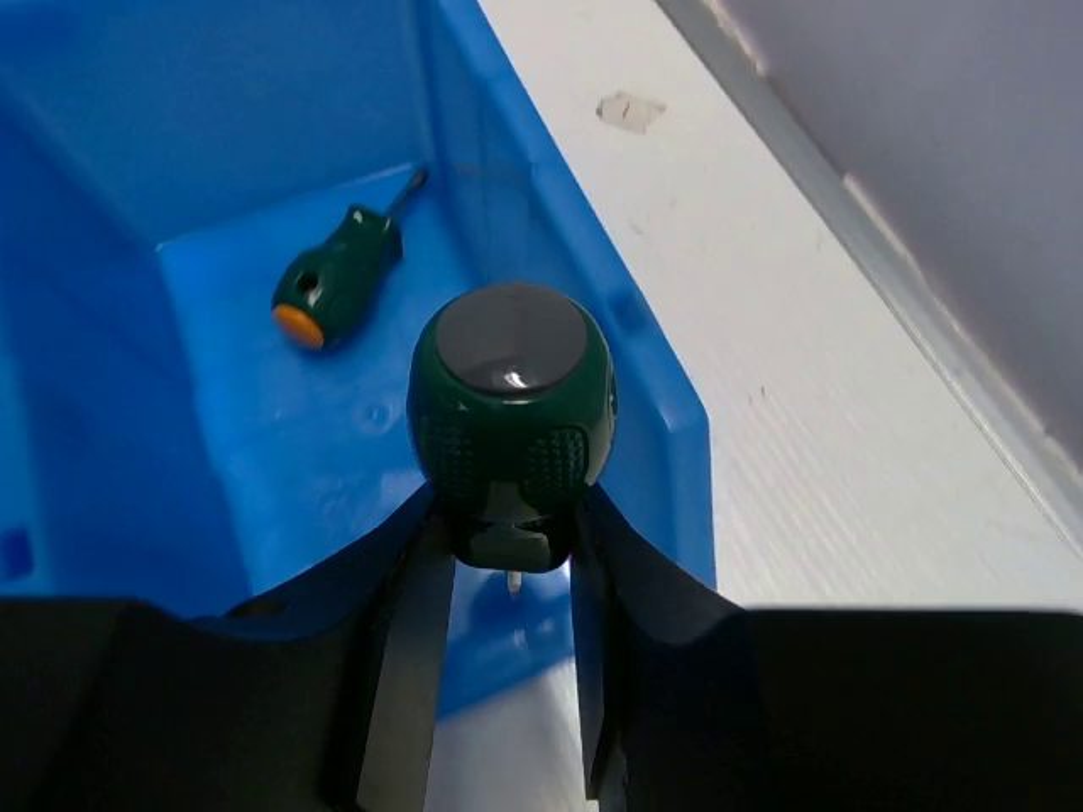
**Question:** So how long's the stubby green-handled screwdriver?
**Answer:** I make the stubby green-handled screwdriver about 5.5 centimetres.

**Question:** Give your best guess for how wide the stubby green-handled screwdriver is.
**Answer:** Just about 3.5 centimetres.

